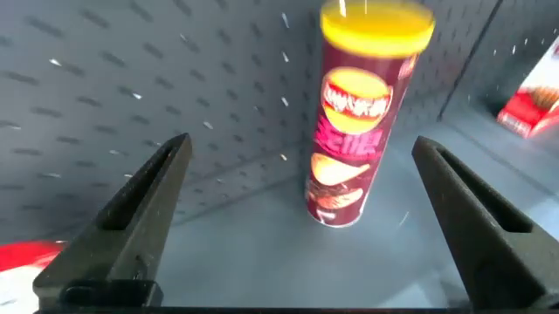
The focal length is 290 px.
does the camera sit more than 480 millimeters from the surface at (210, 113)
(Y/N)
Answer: N
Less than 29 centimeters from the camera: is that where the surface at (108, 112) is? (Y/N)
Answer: Y
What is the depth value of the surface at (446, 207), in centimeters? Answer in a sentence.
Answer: The surface at (446, 207) sits 9.9 centimeters from the camera.
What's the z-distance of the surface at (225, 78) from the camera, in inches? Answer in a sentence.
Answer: Seen from the camera, the surface at (225, 78) lies at a depth of 8.7 inches.
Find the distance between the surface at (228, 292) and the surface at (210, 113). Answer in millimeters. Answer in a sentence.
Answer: From the surface at (228, 292) to the surface at (210, 113) it is 158 millimeters.
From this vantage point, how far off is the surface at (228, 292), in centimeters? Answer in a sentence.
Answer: The surface at (228, 292) is at a depth of 25.3 centimeters.
